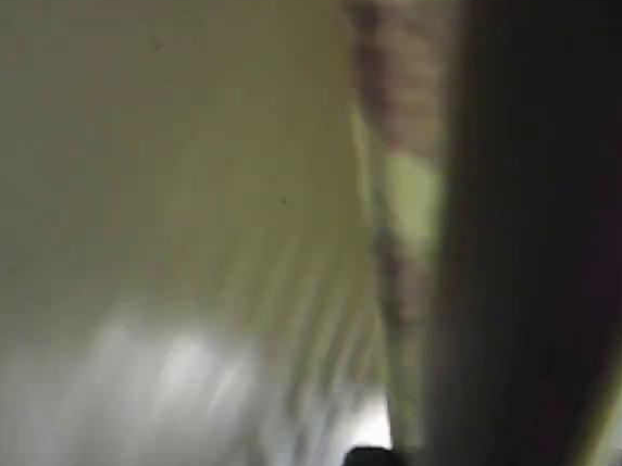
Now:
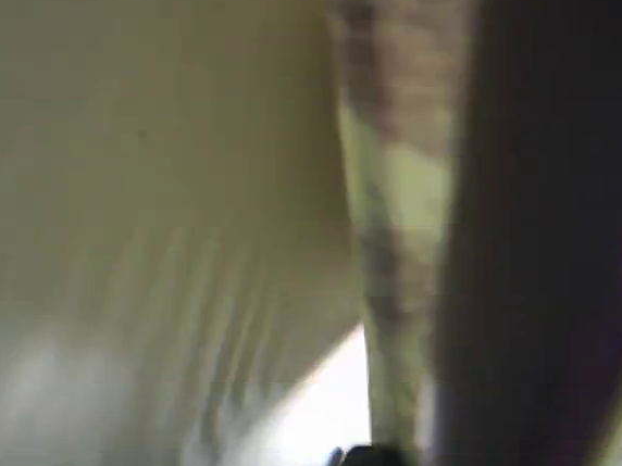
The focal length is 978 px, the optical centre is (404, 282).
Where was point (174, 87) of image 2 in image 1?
[311, 164]
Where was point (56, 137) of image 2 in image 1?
[216, 205]
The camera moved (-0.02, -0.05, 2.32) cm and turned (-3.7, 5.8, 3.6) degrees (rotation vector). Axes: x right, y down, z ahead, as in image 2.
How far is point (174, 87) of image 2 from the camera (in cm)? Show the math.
In image 1: (311, 164)
Lens distortion: small
Without the rotation = (311, 164) rotated by (3.7, -5.8, -3.6) degrees = (199, 106)
Parallax in x = 199 - 174 = 25 px
Pixels from centre = 199 - 404 = -205 px
Depth = (focal length * move right - pixels from centre * move ahead) / parallax = (978 * (-0.02) - (-205) * 2.32) / 25 = (-19.56 - (-475.6)) / 25 = 456.04 / 25 = 18.2 cm
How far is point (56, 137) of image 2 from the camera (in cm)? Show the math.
In image 1: (216, 205)
Lens distortion: small
Without the rotation = (216, 205) rotated by (3.7, -5.8, -3.6) degrees = (103, 154)
Parallax in x = 103 - 56 = 47 px
Pixels from centre = 103 - 404 = -301 px
Depth = (focal length * move right - pixels from centre * move ahead) / parallax = (978 * (-0.02) - (-301) * 2.32) / 47 = (-19.56 - (-698.32)) / 47 = 678.76 / 47 = 14.4 cm
